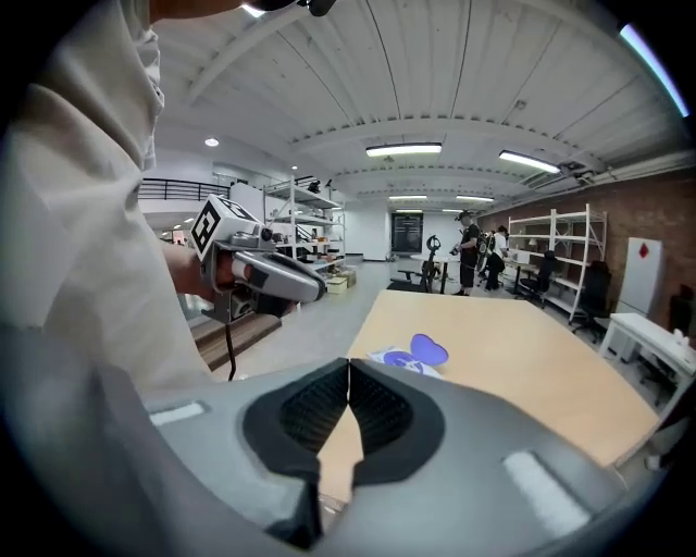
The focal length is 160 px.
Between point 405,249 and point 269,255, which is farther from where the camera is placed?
point 405,249

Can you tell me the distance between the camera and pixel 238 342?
152.9 cm

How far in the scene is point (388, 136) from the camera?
2.378 metres

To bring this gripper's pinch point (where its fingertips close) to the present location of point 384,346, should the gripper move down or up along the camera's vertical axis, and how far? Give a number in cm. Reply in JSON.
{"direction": "down", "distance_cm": 17.8}

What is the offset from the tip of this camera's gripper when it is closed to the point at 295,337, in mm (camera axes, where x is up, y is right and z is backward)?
(-681, -663, -1782)

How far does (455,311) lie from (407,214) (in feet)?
17.953

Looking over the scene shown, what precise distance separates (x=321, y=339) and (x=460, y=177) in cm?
491.2

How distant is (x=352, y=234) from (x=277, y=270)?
6.204m

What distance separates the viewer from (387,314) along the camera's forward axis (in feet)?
2.457

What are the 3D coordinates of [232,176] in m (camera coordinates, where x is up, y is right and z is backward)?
(5.268, -6.136, -6.665)

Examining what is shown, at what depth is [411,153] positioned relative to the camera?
2955 millimetres

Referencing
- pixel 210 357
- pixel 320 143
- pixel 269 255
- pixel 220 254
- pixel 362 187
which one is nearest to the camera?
pixel 220 254

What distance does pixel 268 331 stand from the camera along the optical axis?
1.890 metres

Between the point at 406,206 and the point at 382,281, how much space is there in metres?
3.021

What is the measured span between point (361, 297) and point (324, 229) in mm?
2132

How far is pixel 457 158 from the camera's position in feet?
9.145

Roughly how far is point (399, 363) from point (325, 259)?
11.016 feet

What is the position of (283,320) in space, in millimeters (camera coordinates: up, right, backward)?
(-624, -978, -2270)

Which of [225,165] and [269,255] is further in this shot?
[225,165]

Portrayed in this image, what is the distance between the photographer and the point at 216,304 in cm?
19.0

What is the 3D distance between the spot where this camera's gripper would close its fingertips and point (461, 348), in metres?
0.561

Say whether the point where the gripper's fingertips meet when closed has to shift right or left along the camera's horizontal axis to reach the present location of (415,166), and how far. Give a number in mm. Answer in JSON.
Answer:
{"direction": "right", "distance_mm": 1712}

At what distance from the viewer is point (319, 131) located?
221.2 centimetres

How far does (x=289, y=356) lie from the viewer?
1.567 metres

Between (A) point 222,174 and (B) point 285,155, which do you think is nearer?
(B) point 285,155

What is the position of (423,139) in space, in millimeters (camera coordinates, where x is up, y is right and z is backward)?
(2548, 1356, -2349)

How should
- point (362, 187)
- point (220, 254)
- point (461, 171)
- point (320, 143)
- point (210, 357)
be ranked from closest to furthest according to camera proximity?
point (220, 254), point (210, 357), point (320, 143), point (461, 171), point (362, 187)
